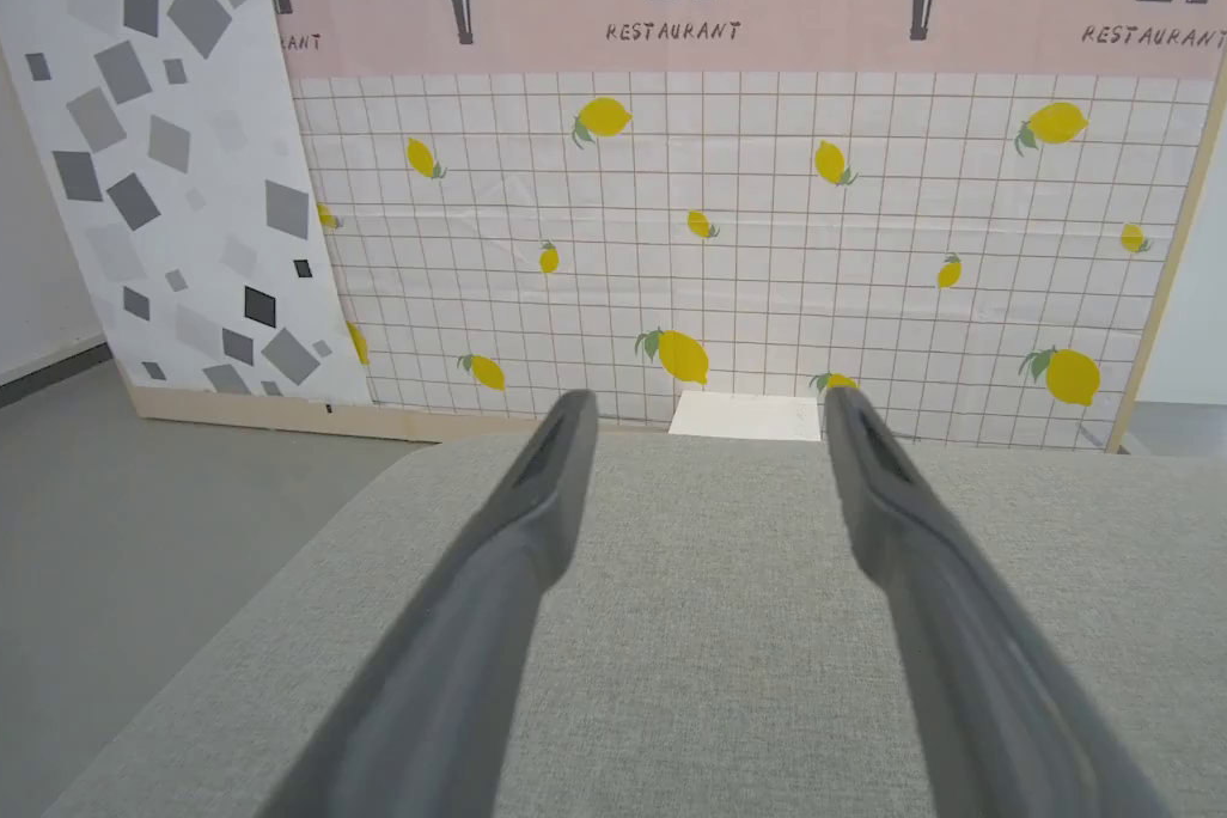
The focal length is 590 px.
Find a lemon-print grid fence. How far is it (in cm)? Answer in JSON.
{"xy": [805, 295], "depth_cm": 88.1}
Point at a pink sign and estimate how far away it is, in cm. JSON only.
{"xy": [385, 14], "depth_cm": 79.3}
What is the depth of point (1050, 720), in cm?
6.1
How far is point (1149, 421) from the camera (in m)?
1.015
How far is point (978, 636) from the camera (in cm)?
7.2
